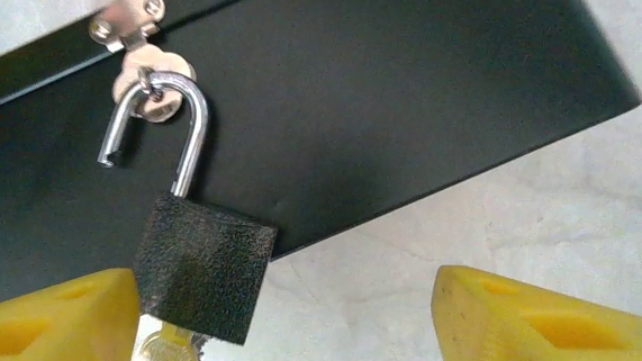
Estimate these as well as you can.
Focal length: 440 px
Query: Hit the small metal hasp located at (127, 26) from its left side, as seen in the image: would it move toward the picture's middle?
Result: Yes
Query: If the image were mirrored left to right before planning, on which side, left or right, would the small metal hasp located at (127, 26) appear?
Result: Right
